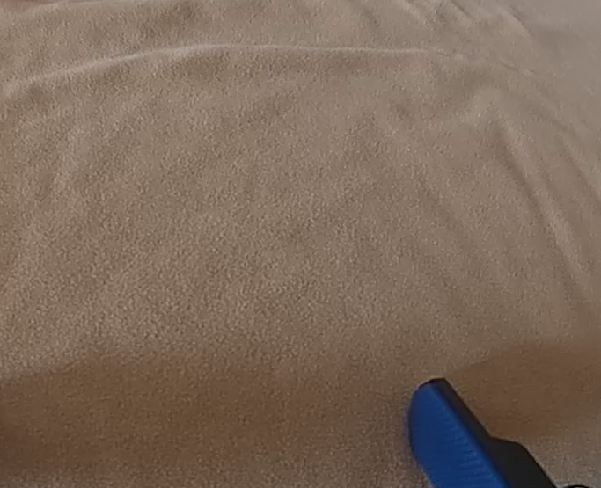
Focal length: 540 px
the surface at (252, 273) / the surface at (367, 210) distance = 4.0 cm
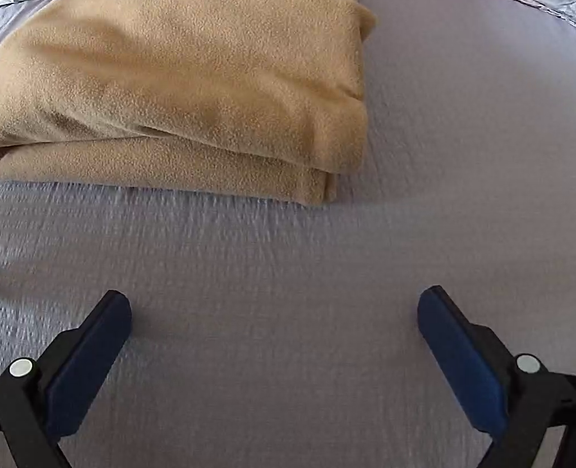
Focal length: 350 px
the surface at (500, 153) / the surface at (434, 144) distance = 3.9 cm
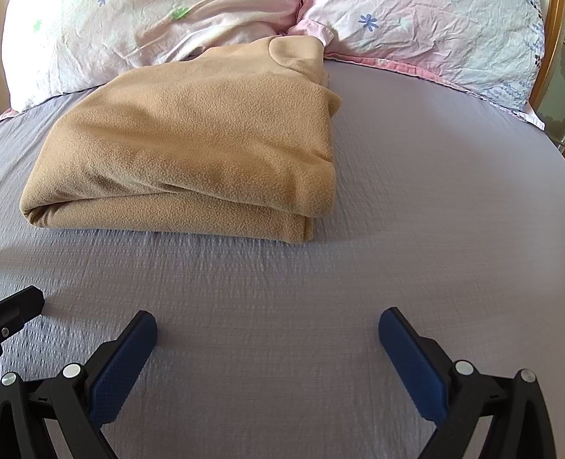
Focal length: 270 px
the surface at (401, 65) / the surface at (115, 136) distance = 38.9 cm
